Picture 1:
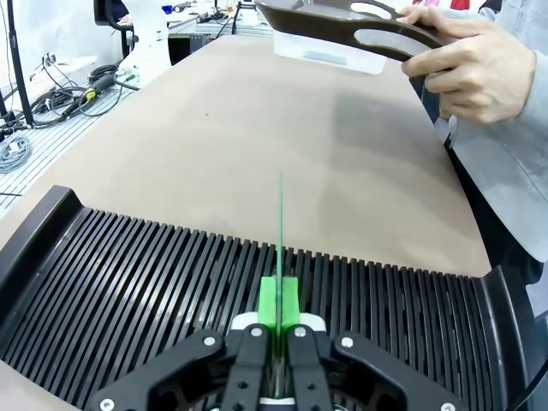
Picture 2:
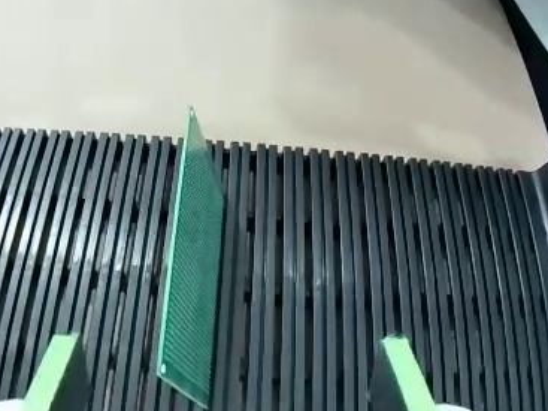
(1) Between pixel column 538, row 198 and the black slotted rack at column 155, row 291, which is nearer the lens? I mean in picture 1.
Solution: black slotted rack at column 155, row 291
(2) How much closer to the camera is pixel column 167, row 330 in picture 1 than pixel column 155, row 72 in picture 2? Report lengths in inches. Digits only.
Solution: 6.5
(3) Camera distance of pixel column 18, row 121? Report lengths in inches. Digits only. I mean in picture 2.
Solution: 13.2
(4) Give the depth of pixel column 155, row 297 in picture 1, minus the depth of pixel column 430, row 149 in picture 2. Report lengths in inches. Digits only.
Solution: -5.7
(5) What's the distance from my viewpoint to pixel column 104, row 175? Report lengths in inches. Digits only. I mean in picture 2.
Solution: 11.8
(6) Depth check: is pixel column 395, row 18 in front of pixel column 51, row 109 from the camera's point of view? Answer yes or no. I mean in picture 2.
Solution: no
